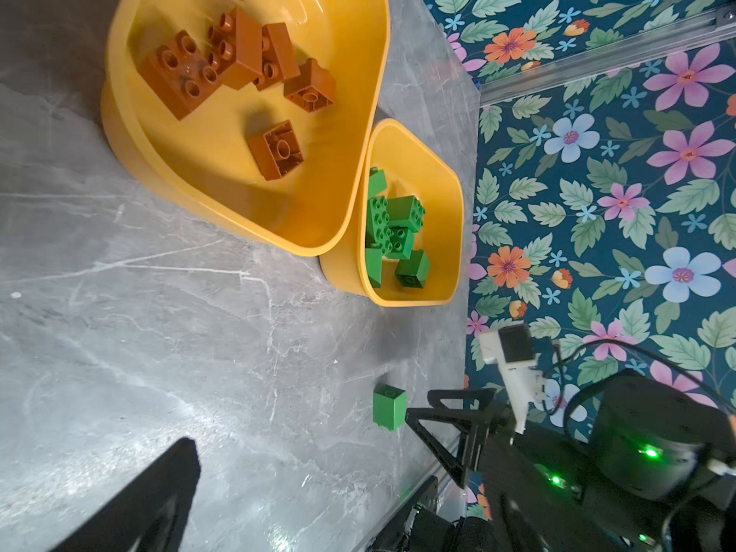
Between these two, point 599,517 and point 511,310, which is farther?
point 511,310

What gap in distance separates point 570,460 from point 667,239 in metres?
0.514

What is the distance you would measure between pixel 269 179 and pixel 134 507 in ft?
0.707

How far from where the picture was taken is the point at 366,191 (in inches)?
10.22

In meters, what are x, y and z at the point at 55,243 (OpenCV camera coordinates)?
(-0.163, -0.016, 0.148)

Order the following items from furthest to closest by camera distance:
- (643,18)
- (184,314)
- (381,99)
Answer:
(643,18), (381,99), (184,314)

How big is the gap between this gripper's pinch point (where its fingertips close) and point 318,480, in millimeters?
280

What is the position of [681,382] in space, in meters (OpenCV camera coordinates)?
(0.532, 0.170, 0.568)

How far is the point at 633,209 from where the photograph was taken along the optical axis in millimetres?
608

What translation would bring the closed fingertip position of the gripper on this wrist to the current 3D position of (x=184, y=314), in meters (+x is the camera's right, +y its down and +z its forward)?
(-0.119, -0.027, 0.110)

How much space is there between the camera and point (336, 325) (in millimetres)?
337

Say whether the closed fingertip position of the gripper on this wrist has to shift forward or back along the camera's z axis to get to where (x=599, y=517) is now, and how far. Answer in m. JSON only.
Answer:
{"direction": "back", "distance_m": 0.027}

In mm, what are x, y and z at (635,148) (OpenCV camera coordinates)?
(485, -217, 607)

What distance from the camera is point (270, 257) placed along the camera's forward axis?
0.853 ft

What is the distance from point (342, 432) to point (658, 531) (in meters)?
0.266

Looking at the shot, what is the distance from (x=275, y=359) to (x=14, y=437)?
160mm

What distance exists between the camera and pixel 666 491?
0.747ft

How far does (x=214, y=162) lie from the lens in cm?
21.3

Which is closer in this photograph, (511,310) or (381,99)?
(381,99)

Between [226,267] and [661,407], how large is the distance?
334 mm

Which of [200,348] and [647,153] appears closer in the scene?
[200,348]

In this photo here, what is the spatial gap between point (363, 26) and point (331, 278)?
8.59 inches

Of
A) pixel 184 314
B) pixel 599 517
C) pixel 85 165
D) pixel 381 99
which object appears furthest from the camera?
pixel 381 99

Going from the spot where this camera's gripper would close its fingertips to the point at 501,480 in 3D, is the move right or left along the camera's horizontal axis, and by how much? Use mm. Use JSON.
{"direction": "right", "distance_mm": 45}

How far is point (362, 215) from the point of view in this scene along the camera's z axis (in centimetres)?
25.8

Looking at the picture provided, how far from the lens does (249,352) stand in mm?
248

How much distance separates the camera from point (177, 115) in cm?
18.7
